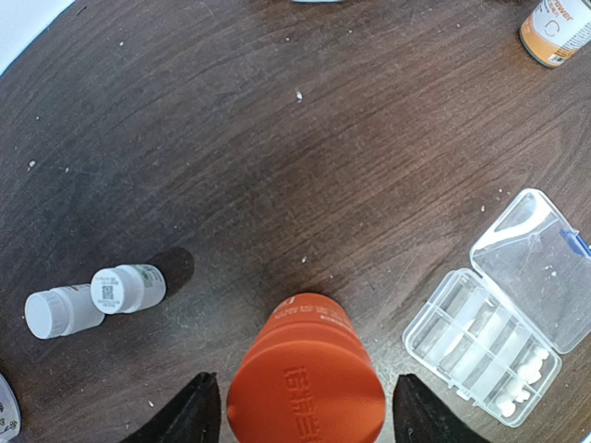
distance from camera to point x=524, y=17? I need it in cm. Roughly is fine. Its depth is about 21 cm.
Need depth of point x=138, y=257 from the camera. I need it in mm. Approximately 199 mm.
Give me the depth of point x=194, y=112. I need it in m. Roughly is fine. Roughly 0.21 m.
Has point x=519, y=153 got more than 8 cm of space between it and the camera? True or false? True
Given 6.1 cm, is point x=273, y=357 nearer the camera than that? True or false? False
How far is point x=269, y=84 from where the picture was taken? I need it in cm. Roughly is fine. The depth is 21 cm.
